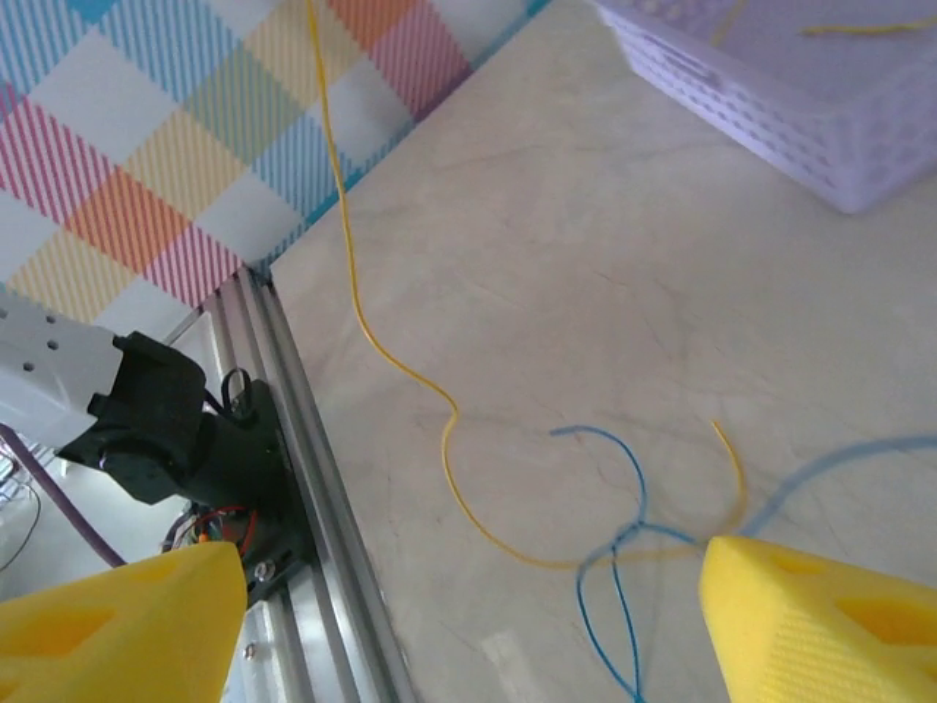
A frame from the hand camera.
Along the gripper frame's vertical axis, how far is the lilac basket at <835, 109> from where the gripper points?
5.9 cm up.
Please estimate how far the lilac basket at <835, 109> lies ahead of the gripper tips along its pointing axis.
About 19.5 cm.
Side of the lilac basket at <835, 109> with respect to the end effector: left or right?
Right.
